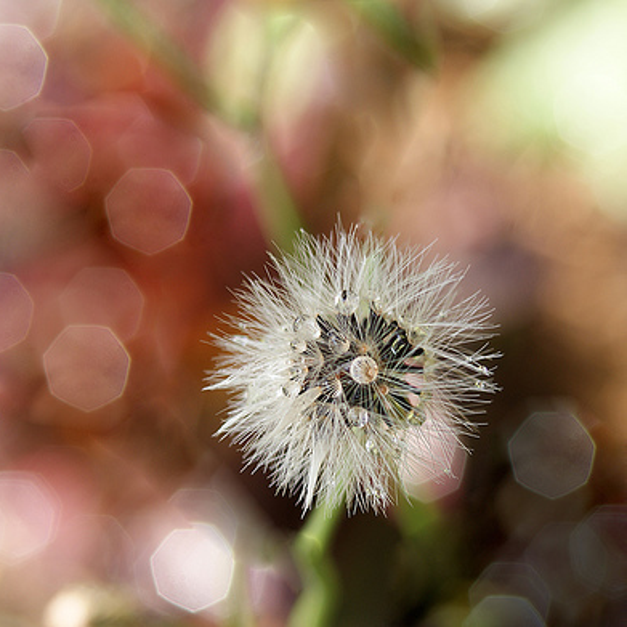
Which one is deeper in the image, the surface at (610, 183) or the dandelion seed at (353, 368)? The surface at (610, 183)
Estimate the distance from the camera to the surface at (552, 350). 4.6 inches
Is the surface at (598, 342) less than 7 inches away from where the picture was taken? Write 1 for yes and 0 for no. 1
What's the camera's distance to the surface at (300, 164)? 4.8 inches
